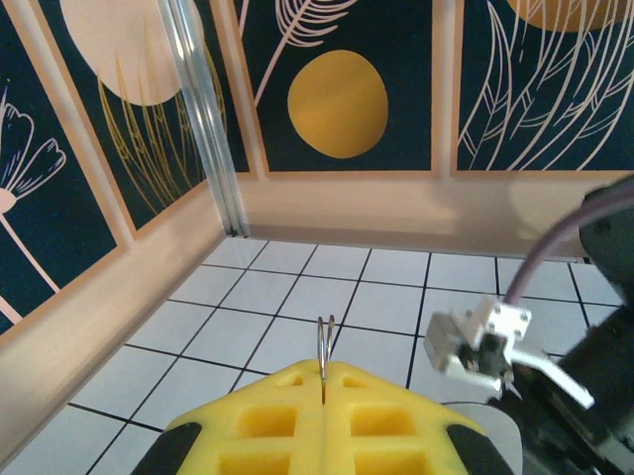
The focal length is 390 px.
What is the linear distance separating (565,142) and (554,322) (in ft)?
0.904

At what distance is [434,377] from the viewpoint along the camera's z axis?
0.446m

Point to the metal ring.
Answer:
(321,340)

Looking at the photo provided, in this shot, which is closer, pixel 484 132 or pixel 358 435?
pixel 358 435

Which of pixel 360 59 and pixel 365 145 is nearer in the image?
pixel 360 59

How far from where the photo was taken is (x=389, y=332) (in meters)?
0.515

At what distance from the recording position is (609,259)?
175 mm

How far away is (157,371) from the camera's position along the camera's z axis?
51.0 centimetres

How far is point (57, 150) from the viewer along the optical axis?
489mm

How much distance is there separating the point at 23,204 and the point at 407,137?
1.808 feet

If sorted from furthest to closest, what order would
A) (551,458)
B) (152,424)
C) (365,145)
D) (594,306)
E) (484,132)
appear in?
(365,145) → (484,132) → (594,306) → (152,424) → (551,458)

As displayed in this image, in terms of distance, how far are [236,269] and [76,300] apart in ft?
0.813

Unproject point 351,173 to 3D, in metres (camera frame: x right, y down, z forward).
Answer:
(0.066, -0.122, 0.723)

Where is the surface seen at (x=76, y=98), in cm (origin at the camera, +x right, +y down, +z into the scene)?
(-31.3, -18.6, 51.0)

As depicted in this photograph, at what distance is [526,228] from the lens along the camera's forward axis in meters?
0.668

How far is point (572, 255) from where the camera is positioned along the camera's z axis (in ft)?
2.113

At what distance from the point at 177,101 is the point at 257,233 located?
12.35 inches

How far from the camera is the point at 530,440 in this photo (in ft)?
0.696
